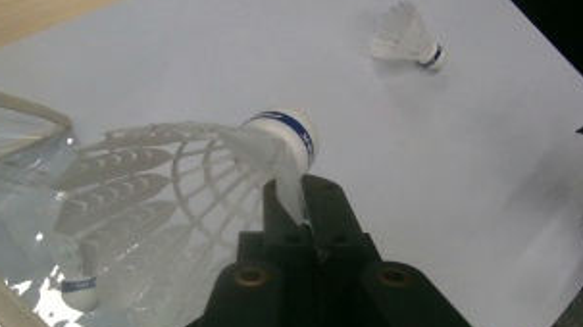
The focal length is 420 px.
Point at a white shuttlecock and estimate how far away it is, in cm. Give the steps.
Position in the image: (401, 39)
Edge pixels: (405, 58), (415, 9)
Apparent size = sqrt((415 - 405)^2 + (58 - 9)^2) = 50 px
True size ≈ 5.0 cm
Depth = focal length * true size / apparent size = 420 * 5.0 / 50 = 42.0 cm
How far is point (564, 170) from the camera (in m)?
0.465
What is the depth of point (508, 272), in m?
0.409
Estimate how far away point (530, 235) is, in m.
0.428
